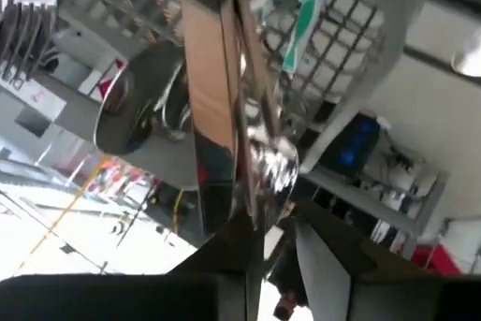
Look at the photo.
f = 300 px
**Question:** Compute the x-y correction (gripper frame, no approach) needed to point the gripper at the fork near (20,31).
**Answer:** The gripper should go 13.4 centimeters left and 6.3 centimeters up.

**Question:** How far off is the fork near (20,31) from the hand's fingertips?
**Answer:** I estimate 16.5 centimeters.

